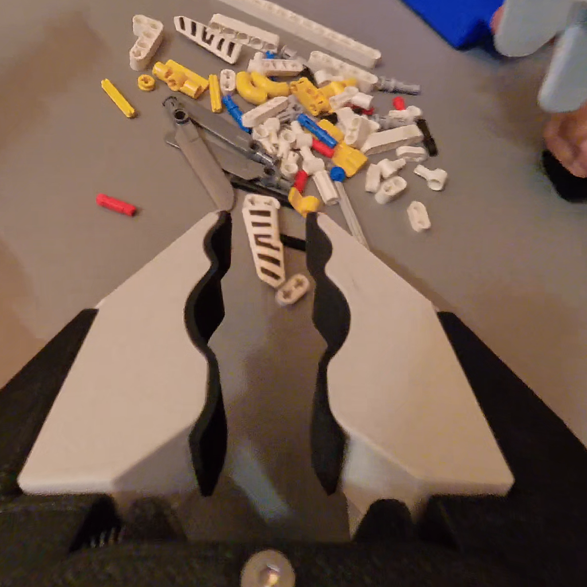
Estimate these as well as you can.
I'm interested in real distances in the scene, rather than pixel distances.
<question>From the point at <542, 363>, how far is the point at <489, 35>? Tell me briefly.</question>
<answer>About 231 mm.</answer>
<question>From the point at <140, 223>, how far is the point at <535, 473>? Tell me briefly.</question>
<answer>About 163 mm.</answer>
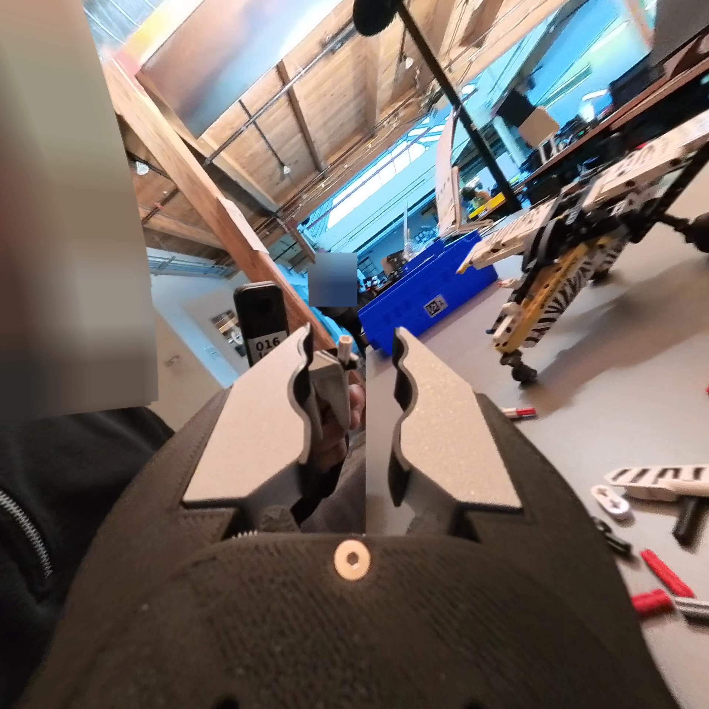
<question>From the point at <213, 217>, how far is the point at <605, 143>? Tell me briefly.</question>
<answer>About 2032 mm.</answer>
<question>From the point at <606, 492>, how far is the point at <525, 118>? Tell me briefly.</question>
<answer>About 3155 mm.</answer>
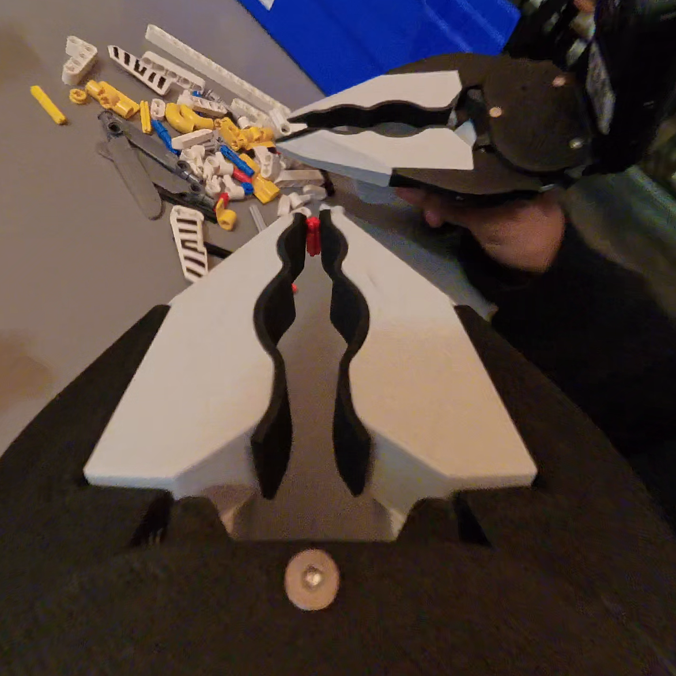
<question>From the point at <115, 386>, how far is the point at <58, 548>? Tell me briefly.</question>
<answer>About 25 mm.</answer>
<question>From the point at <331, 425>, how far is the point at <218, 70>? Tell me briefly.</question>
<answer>About 236 mm.</answer>
